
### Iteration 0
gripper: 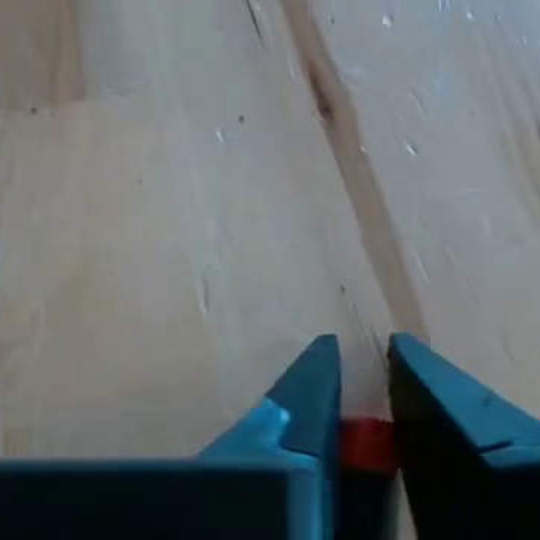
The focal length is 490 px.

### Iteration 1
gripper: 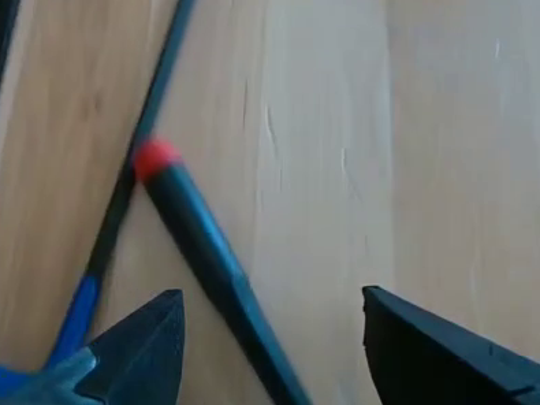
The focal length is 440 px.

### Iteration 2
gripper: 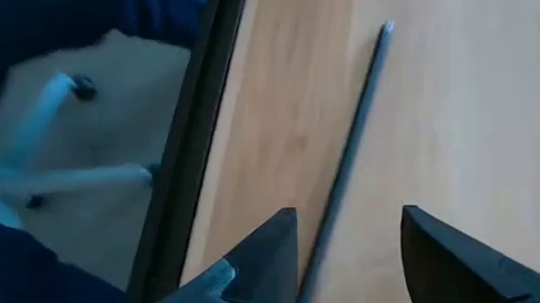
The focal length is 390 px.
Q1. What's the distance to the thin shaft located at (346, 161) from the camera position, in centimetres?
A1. 15.8 centimetres

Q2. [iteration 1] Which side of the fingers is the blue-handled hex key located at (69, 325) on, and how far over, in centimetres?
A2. Left by 6.0 centimetres

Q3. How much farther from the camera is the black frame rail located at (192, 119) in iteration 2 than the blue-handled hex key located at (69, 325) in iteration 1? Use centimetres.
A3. 4.3 centimetres

